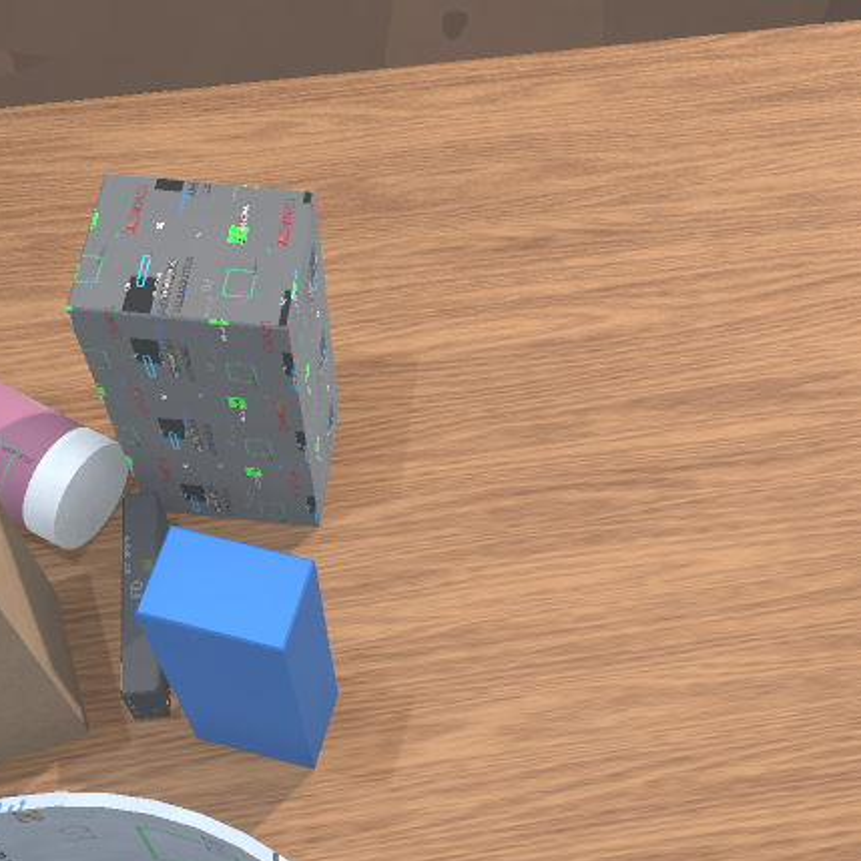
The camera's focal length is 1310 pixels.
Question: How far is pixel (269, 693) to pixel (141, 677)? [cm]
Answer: About 7.9 cm.

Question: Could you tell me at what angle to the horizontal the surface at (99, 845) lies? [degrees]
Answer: About 86 degrees.

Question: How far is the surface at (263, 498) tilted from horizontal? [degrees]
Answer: About 90 degrees.

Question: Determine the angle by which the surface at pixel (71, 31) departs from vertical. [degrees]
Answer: About 0 degrees.

